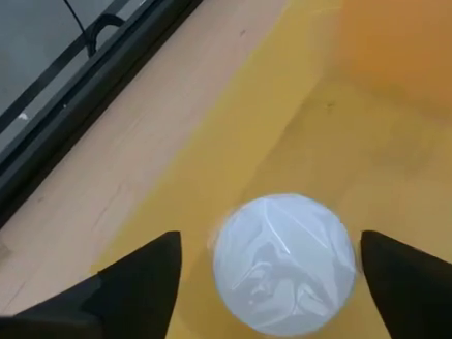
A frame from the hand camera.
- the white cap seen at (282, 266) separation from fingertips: 0.9 centimeters.
